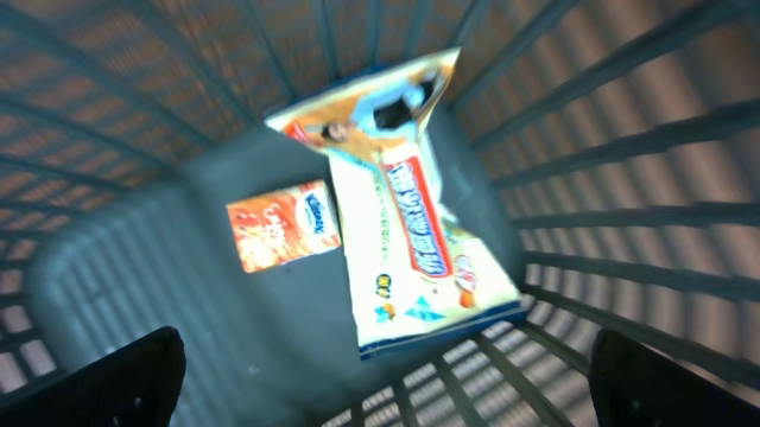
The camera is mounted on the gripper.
The small orange tissue packet sits 207 mm from the gripper's fingertips.
